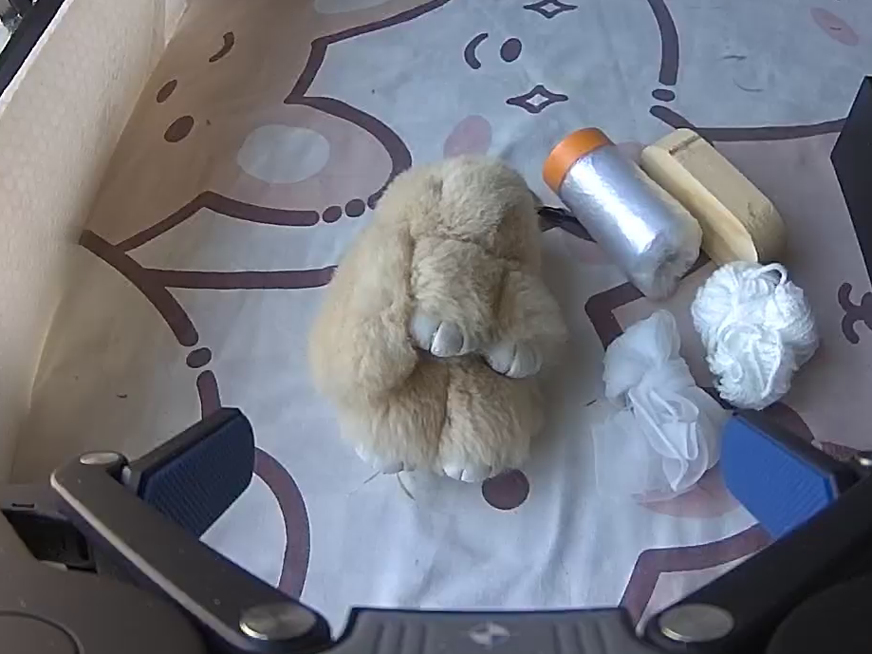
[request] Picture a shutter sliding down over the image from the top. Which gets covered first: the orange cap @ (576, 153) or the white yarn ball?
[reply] the orange cap
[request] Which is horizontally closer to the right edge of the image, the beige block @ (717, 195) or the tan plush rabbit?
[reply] the beige block
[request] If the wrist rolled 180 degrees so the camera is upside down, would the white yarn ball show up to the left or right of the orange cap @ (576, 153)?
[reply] left
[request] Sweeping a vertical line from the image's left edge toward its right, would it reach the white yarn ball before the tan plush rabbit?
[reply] no
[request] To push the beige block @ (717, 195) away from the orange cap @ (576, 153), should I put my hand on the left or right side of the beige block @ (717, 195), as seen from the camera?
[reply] left
